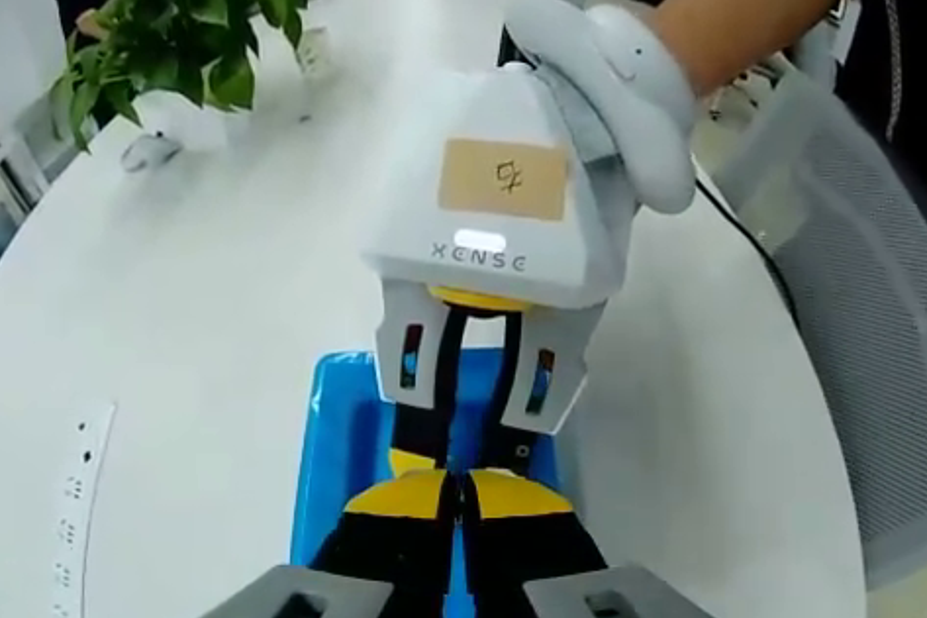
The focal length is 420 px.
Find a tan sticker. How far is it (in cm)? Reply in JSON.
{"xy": [510, 179], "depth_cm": 8.1}
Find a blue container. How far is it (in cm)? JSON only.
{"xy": [343, 463], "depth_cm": 21.6}
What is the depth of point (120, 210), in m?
0.437
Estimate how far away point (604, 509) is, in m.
0.200
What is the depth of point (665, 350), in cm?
26.1
